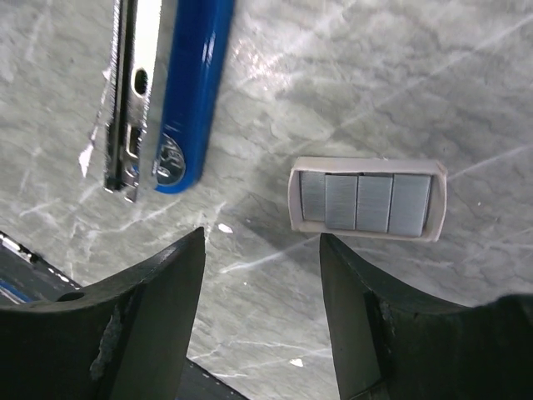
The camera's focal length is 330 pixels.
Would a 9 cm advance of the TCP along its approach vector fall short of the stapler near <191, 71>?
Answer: No
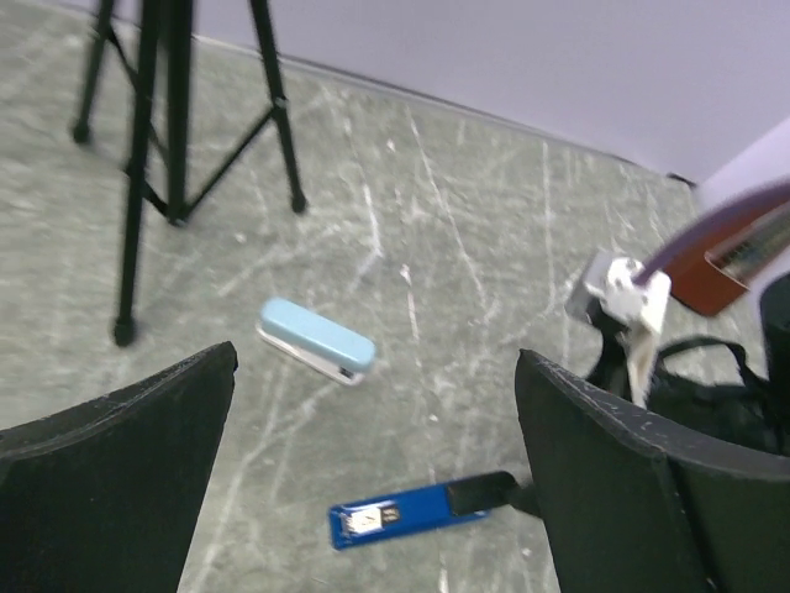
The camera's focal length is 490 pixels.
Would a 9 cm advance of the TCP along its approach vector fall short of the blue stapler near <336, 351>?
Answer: Yes
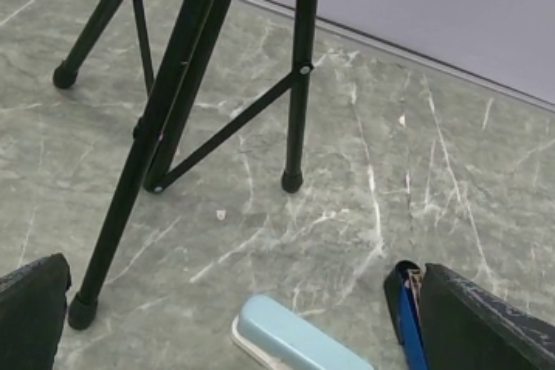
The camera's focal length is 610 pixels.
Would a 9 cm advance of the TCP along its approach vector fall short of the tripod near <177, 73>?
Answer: Yes
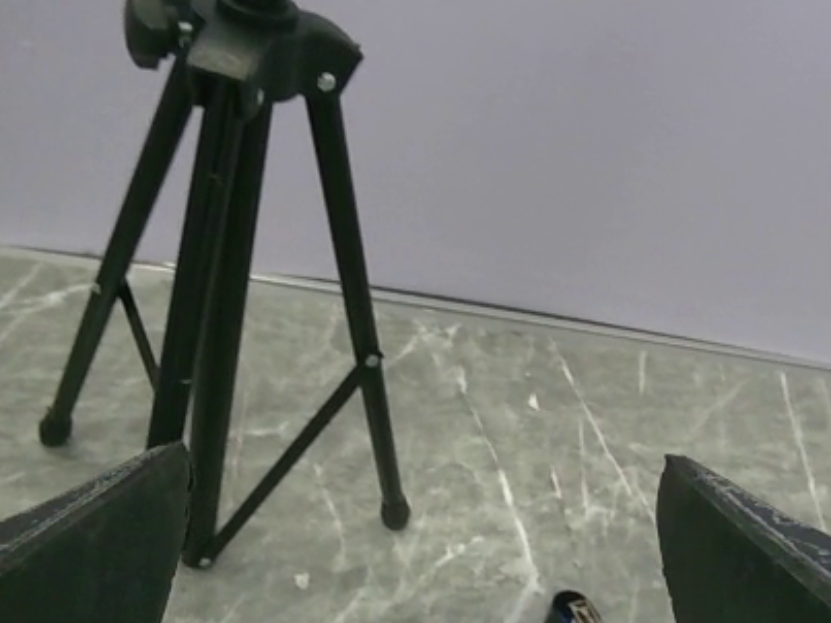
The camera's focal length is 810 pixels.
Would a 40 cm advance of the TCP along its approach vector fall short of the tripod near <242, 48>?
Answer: No
